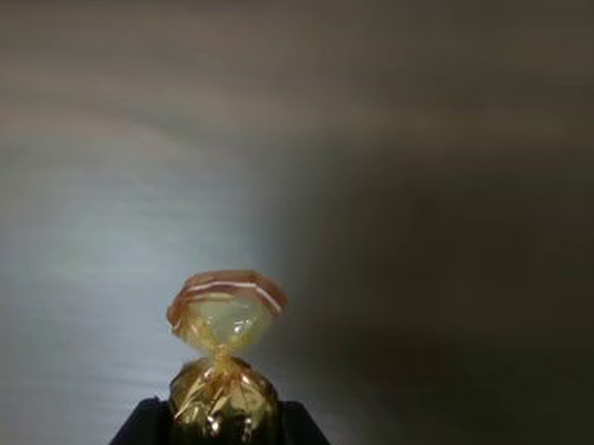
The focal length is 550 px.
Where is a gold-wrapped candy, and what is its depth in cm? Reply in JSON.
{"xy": [228, 304], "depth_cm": 9.8}
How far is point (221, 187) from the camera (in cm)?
19.1
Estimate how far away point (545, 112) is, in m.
0.181
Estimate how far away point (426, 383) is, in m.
0.183
